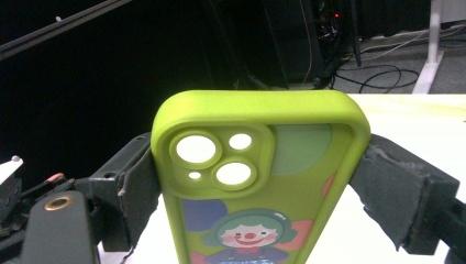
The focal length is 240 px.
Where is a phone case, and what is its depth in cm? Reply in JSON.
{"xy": [257, 151], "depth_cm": 8.0}
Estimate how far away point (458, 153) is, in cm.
28.8
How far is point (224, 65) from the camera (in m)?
1.62
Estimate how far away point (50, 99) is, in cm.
89.6
